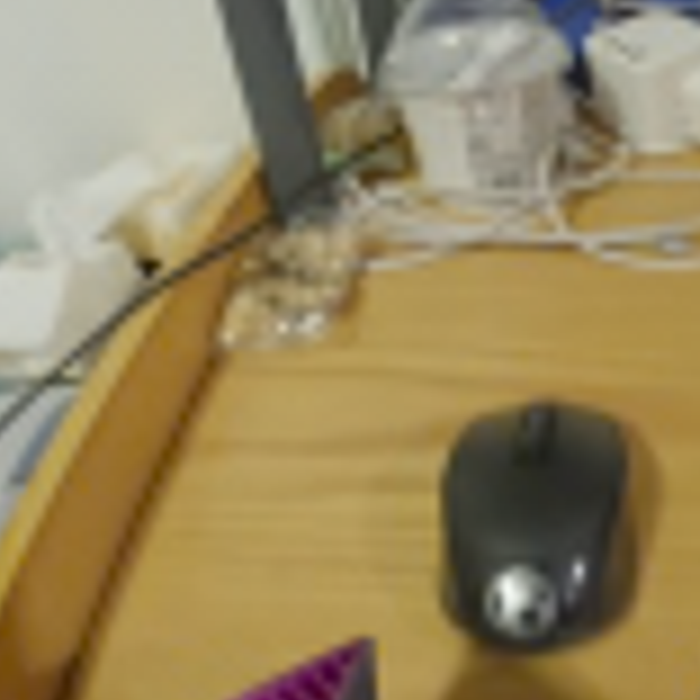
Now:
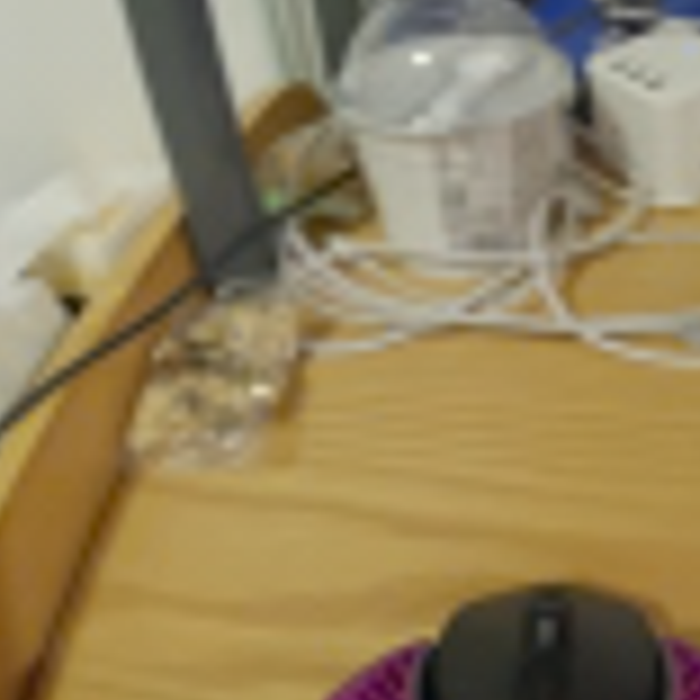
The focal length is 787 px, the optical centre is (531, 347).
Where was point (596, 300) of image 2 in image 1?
[593, 221]
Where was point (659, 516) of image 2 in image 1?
[639, 370]
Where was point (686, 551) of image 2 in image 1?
[660, 393]
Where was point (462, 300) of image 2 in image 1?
[485, 224]
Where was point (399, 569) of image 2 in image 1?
[439, 412]
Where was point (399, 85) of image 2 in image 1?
[433, 60]
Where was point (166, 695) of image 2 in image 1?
[252, 514]
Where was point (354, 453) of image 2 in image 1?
[403, 336]
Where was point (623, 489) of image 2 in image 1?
[612, 352]
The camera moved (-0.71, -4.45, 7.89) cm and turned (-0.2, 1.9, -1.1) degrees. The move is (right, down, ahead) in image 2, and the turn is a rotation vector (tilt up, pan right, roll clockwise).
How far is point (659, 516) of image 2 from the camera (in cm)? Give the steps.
Match in image 1: (639, 370)
Lens distortion: small
Without the rotation = (639, 370) rotated by (0.2, -1.9, 1.1) degrees = (612, 369)
Disparity in y = 369 - 516 = -147 px
Pixels from centre = 369 - 347 = 22 px
Depth = (focal length * move down - pixels from centre * move ahead) / disparity = (787 * (-4.45) - 22 * 7.89) / (-147) = (-3502.15 - 173.58) / (-147) = -3675.73 / (-147) = 25.0 cm
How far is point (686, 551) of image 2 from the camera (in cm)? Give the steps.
Match in image 1: (660, 393)
Lens distortion: too large to triangulate
Depth: about 23.2 cm
